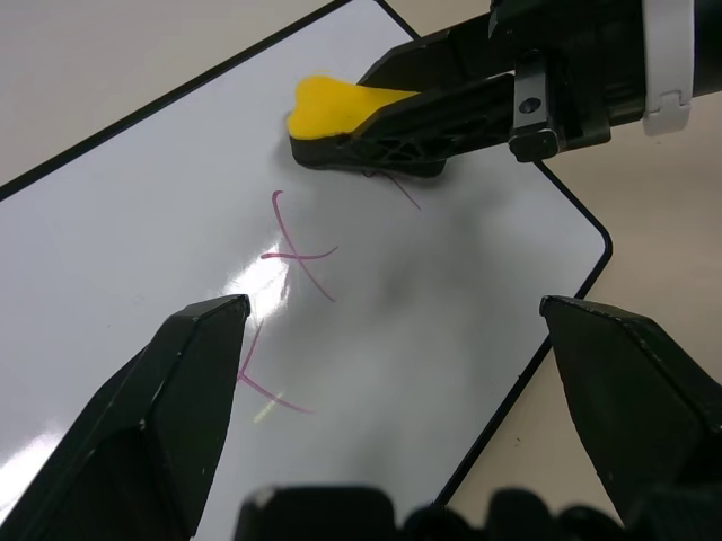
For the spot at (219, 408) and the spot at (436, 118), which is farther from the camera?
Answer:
the spot at (436, 118)
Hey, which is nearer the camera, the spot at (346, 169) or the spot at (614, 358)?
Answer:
the spot at (614, 358)
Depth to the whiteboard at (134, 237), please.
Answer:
0.172 m
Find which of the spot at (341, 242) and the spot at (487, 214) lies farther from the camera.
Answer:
the spot at (487, 214)
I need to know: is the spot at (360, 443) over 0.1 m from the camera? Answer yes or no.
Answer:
yes
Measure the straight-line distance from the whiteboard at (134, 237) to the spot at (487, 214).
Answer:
0.163 m
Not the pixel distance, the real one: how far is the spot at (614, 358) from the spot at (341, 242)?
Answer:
0.134 m
